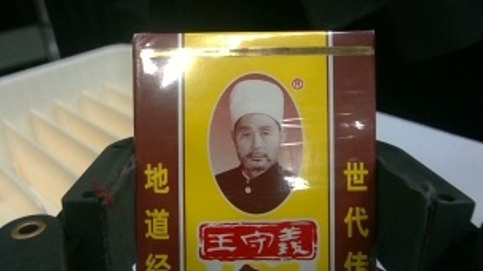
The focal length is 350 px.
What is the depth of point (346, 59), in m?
0.078
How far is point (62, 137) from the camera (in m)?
0.273
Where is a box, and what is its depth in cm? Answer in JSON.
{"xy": [254, 101], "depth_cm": 7.8}
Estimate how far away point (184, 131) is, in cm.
7.8
